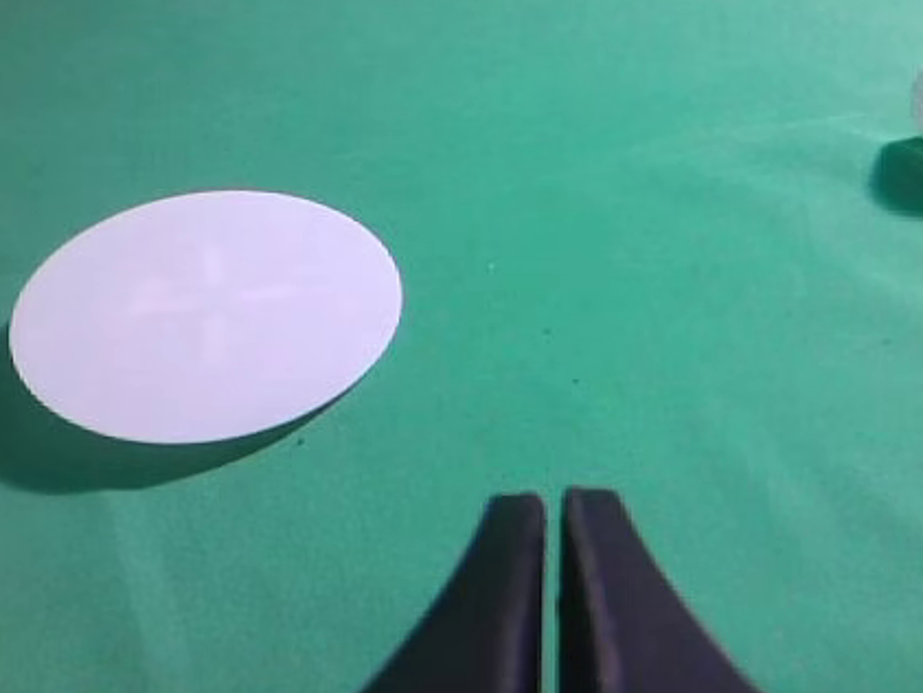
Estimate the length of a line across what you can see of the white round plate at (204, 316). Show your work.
Physical size ~ 12.0 cm
Opposite edges: (12, 317), (400, 317)
Size in pixels = 400 - 12 = 388 px
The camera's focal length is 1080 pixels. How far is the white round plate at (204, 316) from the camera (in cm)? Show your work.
Distance = focal length * physical size / size in pixels = 1080 * 12.0 / 388 = 33.4 cm
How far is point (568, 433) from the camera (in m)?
0.30
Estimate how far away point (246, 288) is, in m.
0.35
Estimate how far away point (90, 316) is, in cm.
33.9
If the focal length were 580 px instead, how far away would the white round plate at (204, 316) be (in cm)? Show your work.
Distance = focal length * physical size / size in pixels = 580 * 12.0 / 388 = 17.9 cm
